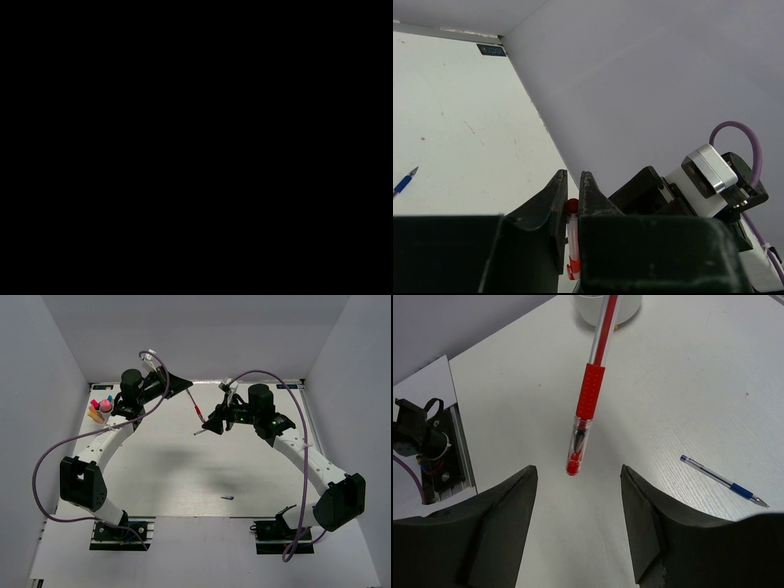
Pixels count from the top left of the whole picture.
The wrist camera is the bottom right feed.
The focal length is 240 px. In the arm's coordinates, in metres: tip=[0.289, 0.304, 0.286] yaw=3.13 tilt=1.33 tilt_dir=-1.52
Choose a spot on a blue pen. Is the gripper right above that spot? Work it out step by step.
Blue pen: at (723, 481)
Going straight down, the gripper lands at: (578, 471)
Offset right in the picture ~ 0.151 m
Offset up in the picture ~ 0.055 m (measured parallel to the ground, though from here the point appears below the landing spot)
Picture right, in the arm's axes = (cos(yaw), sin(yaw)) = (cos(3.13), sin(3.13)) = (-1.000, 0.012)
Picture up, in the arm's axes = (-sin(yaw), cos(yaw)) = (-0.012, -1.000)
Move = offset right * picture right + offset up * picture up = 0.151 * (-1.000, 0.012) + 0.055 * (-0.012, -1.000) = (-0.152, -0.053) m
Target = tip + move = (0.289, 0.304) + (-0.152, -0.053) = (0.137, 0.251) m
Length of the move = sqrt((-0.152)**2 + (-0.053)**2) = 0.161 m
Lined up (within 0.02 m)? 0.161 >= 0.02, so no
